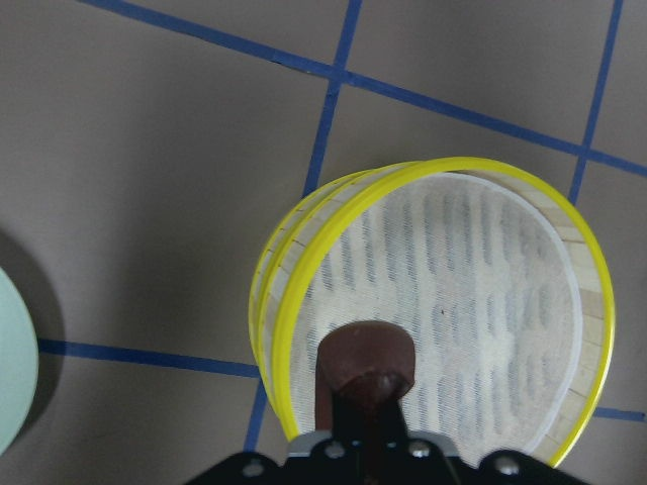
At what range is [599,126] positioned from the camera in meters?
0.430

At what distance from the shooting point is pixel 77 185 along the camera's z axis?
0.322 metres

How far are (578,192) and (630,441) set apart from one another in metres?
0.267

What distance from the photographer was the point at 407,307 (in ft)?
0.989

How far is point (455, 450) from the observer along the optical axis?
0.122 m

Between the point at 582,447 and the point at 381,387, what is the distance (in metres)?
0.421

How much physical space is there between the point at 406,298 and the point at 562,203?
11.0 cm

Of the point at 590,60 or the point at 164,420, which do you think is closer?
the point at 164,420

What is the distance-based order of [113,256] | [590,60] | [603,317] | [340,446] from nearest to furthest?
[340,446], [603,317], [113,256], [590,60]

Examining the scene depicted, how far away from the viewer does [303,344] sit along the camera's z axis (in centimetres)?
27.8

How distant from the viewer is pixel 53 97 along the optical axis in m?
0.313

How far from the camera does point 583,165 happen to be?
0.430 metres

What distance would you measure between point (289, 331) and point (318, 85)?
20.4 cm

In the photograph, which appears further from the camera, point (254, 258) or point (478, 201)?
point (254, 258)

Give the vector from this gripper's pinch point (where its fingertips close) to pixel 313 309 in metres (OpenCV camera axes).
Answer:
(-0.020, -0.018, 0.118)

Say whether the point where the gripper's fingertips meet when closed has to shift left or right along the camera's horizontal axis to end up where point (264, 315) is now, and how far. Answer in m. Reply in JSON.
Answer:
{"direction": "left", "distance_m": 0.050}

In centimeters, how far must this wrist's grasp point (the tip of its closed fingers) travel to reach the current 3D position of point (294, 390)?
11.8

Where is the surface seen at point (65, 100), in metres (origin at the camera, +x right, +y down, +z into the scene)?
(-0.178, -0.096, 0.315)

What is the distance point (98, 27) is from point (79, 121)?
0.065 m

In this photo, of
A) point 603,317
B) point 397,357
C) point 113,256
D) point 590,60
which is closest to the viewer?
point 397,357

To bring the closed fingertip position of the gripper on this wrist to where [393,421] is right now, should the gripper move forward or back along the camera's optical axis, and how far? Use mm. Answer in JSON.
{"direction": "back", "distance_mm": 30}

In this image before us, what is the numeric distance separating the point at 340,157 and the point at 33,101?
21.5cm

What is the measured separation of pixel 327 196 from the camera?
29.7 cm

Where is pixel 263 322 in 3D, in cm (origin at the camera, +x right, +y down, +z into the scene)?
(-3.9, 4.9, 28.0)

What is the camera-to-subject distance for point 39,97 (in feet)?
1.020

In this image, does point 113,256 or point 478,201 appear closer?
point 478,201

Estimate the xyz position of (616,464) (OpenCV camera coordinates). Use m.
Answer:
(0.295, 0.228, 0.476)
